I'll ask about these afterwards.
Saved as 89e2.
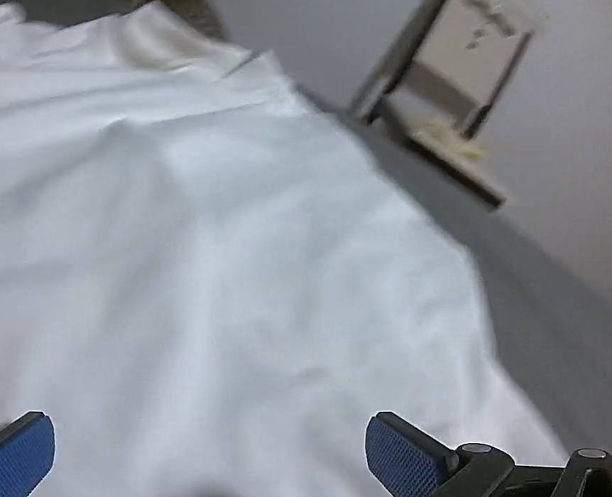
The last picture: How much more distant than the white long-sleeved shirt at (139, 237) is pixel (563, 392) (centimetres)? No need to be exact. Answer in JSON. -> {"estimate_cm": 24}
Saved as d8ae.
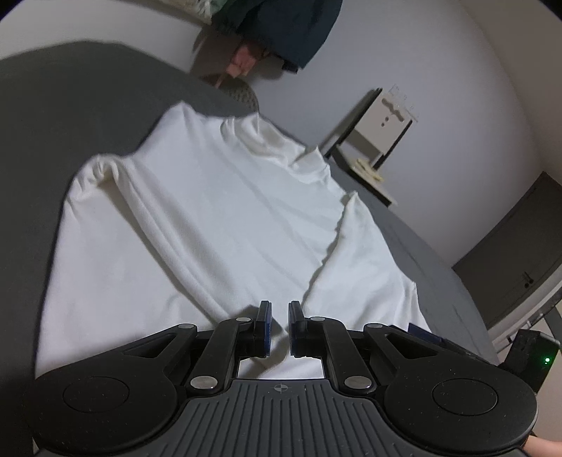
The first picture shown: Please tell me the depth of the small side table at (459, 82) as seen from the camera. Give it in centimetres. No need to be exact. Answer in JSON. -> {"estimate_cm": 192}
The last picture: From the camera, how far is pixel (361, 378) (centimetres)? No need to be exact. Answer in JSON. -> {"estimate_cm": 6}
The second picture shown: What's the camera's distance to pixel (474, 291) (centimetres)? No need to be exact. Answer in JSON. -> {"estimate_cm": 230}
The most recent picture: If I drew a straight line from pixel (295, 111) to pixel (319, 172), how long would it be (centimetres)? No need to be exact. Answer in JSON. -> {"estimate_cm": 131}
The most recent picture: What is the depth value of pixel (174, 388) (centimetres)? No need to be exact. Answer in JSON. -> {"estimate_cm": 6}
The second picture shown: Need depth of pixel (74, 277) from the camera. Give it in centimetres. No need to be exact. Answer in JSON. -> {"estimate_cm": 9}
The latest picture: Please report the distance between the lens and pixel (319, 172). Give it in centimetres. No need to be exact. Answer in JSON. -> {"estimate_cm": 44}
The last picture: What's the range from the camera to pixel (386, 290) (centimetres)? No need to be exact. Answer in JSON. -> {"estimate_cm": 32}
